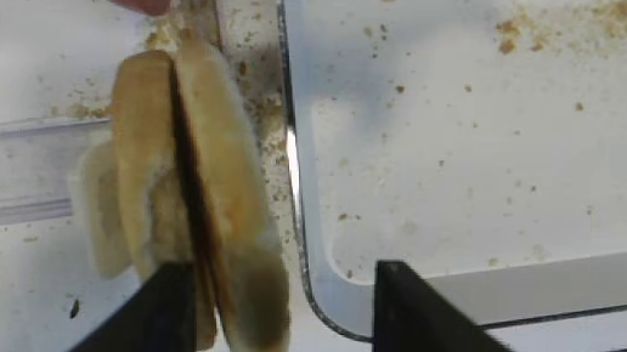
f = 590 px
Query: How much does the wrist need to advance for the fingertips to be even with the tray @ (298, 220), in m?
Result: roughly 0.086 m
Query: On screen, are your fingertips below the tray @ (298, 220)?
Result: yes
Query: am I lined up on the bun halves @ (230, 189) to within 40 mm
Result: yes
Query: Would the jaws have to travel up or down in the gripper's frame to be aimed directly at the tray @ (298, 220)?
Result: down
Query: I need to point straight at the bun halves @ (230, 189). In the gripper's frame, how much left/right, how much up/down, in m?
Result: left 0.011 m and up 0.021 m
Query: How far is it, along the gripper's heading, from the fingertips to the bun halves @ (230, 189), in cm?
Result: roughly 1.0 cm
